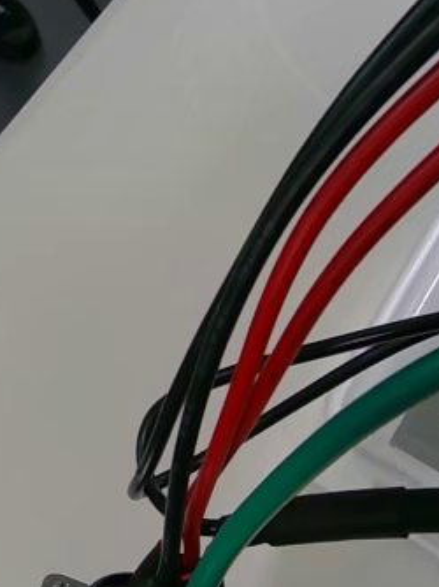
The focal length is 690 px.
please estimate depth for point <229, 538>
Say it as you would aloud. Answer: Three inches
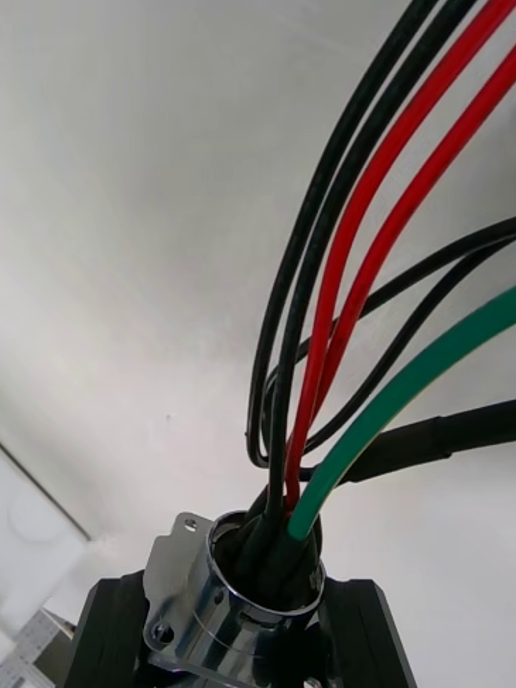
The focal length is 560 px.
please estimate depth for point <135, 496>
Say it as you would aloud. Answer: Eleven inches
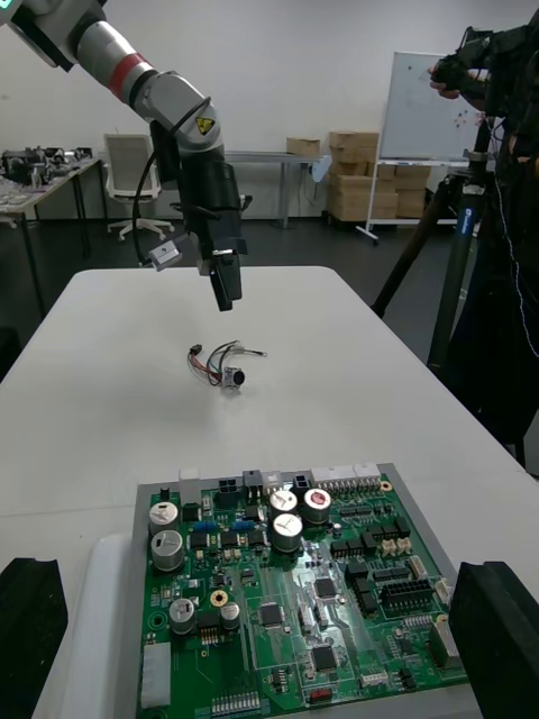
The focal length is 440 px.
please estimate depth for point <457, 127>
Say it as you would aloud. Answer: One hundred seventy inches
